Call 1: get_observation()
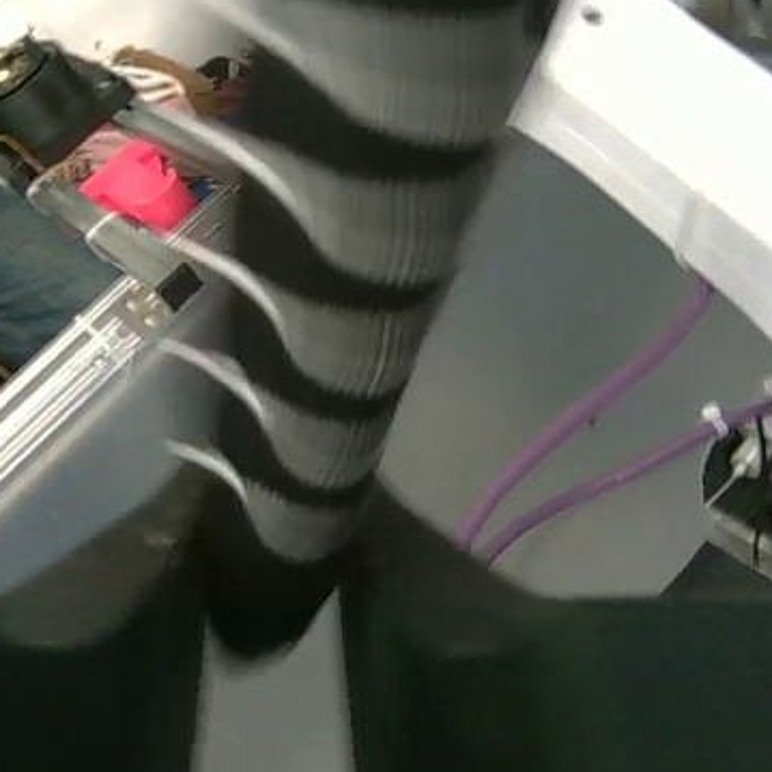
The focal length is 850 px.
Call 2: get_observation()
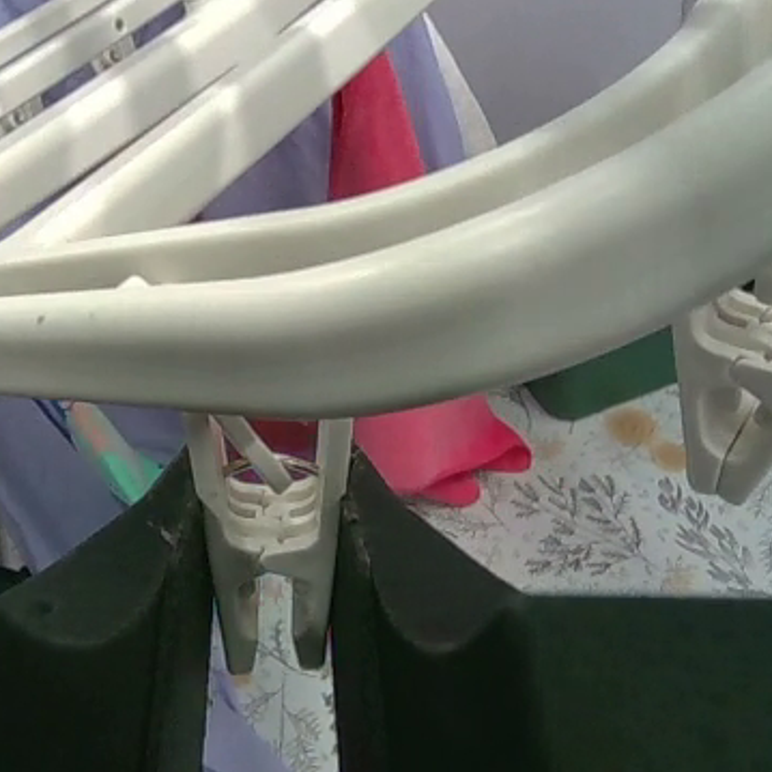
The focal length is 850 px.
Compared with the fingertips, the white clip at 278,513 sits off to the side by 0.1 cm to the right.
